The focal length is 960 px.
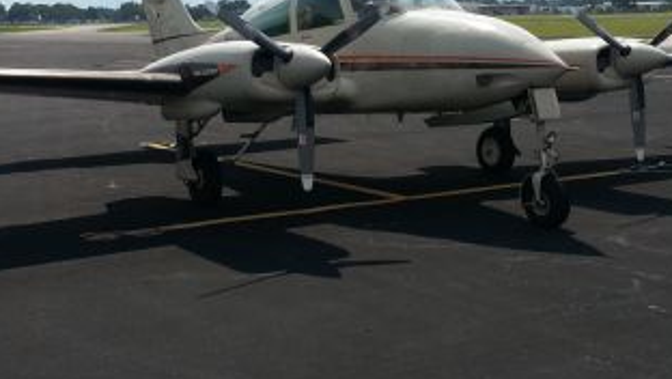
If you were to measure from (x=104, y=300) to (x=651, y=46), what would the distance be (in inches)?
406

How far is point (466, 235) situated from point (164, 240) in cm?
385

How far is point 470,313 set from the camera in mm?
8951

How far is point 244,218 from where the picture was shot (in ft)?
44.7

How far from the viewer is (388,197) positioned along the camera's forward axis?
15029mm

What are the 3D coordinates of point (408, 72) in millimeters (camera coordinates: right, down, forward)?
(992, -1619, 13084)

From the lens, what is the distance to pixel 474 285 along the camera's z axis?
991 centimetres

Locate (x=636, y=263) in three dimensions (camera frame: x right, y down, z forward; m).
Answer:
(3.31, 0.81, 10.66)

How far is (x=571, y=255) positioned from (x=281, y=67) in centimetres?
438

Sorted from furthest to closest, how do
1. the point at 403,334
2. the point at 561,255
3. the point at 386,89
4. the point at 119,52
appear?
the point at 119,52
the point at 386,89
the point at 561,255
the point at 403,334

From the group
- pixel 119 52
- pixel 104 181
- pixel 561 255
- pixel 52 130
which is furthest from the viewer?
pixel 119 52

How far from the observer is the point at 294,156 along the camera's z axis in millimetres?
19676

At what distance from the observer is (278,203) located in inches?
579

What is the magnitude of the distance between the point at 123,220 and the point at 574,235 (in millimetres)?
6176

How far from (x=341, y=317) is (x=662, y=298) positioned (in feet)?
10.3

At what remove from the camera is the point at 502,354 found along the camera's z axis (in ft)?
25.8

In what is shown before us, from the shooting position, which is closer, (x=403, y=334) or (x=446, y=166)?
(x=403, y=334)

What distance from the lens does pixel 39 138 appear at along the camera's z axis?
919 inches

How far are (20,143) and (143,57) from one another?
1566 inches

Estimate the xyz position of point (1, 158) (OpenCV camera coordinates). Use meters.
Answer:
(-7.09, -0.66, 20.10)

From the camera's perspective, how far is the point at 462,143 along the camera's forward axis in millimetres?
20886

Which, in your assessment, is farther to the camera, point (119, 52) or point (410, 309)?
point (119, 52)

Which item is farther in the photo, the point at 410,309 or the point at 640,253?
the point at 640,253
